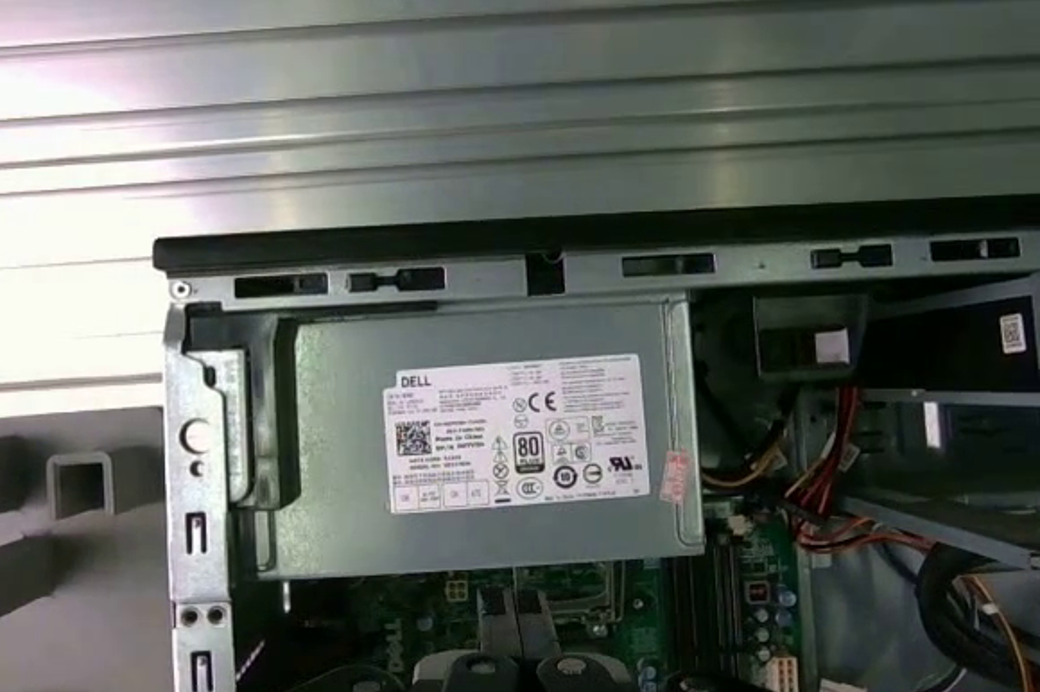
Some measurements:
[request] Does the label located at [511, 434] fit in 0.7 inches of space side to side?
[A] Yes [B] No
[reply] B
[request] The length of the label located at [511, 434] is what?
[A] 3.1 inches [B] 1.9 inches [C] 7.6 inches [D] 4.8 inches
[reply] A
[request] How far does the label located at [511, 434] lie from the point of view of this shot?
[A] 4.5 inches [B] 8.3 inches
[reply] B
